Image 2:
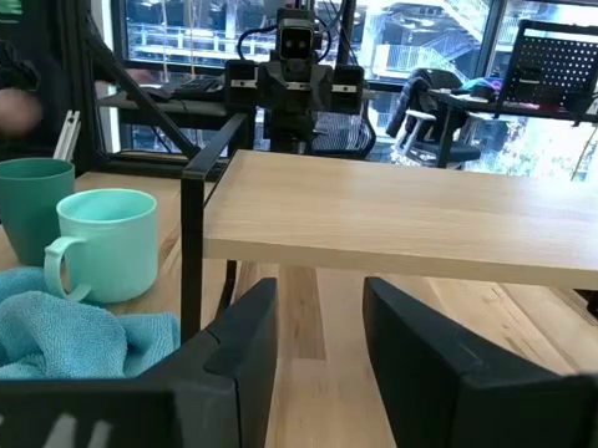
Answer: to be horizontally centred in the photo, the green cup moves right.
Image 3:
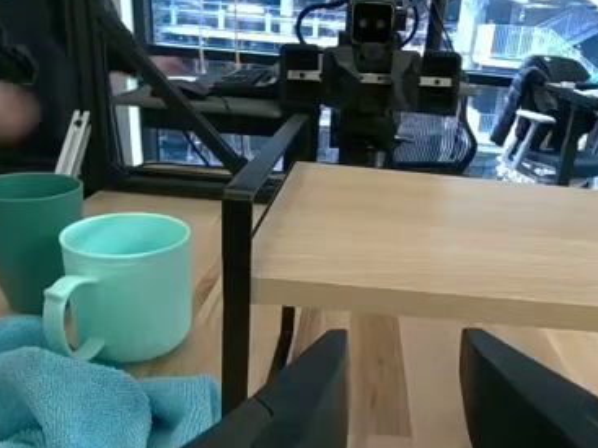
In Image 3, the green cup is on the left.
